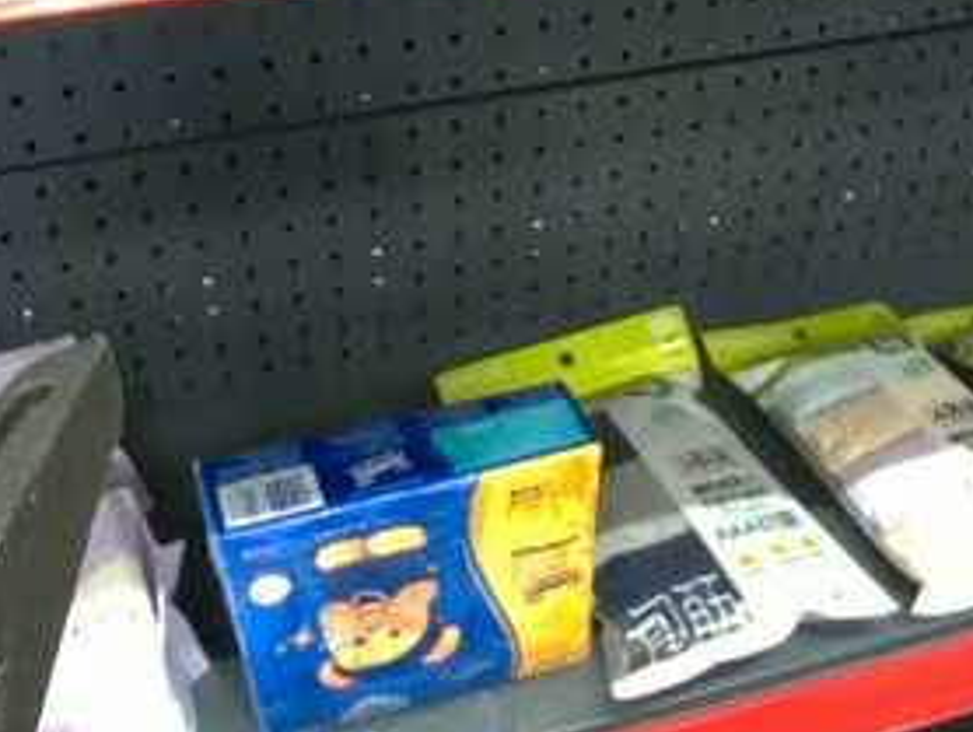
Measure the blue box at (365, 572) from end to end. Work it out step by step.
Real size ≈ 15.4 cm
Opposite edges: (230, 606), (590, 516)
Size in the image = √((590 − 230)² + (606 − 516)²) = 371 px
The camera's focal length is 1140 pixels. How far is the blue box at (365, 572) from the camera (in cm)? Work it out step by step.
Distance from the camera = focal length × real size ÷ size in the image = 1140 × 15.4 ÷ 371 = 47.3 cm
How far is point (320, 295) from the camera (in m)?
0.665
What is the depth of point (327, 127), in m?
0.604
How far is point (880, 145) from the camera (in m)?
0.712
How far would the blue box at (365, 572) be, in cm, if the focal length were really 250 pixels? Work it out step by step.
Distance from the camera = focal length × real size ÷ size in the image = 250 × 15.4 ÷ 371 = 10.4 cm
